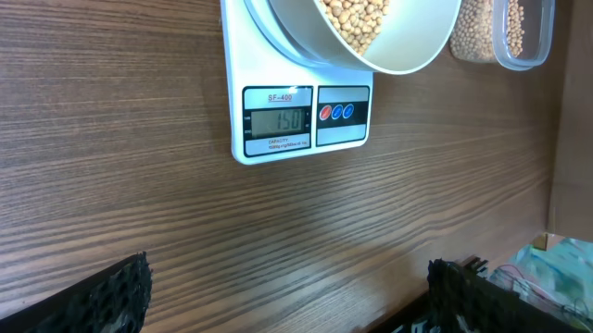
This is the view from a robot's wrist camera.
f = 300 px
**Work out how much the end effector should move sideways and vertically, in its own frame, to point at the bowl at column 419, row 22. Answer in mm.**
right by 100 mm; up by 71 mm

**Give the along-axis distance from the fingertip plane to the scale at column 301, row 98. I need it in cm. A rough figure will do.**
roughly 18 cm

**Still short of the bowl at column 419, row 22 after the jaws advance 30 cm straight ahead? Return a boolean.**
false

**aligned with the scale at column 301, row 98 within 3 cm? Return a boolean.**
true

